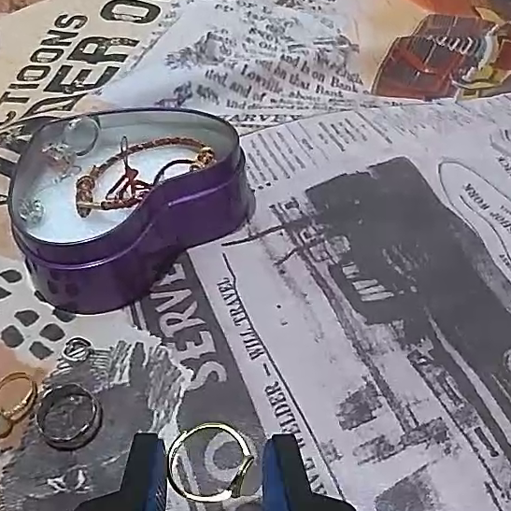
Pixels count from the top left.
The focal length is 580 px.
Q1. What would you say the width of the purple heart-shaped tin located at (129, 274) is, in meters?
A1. Roughly 0.095 meters.

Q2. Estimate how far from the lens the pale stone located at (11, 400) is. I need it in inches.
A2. Roughly 7.5 inches.

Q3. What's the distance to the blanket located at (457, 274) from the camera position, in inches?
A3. Roughly 8.0 inches.

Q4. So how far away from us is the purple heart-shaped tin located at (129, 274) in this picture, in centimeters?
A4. Roughly 21.1 centimeters.

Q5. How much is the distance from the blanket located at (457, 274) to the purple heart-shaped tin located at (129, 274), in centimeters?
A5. Roughly 12.3 centimeters.

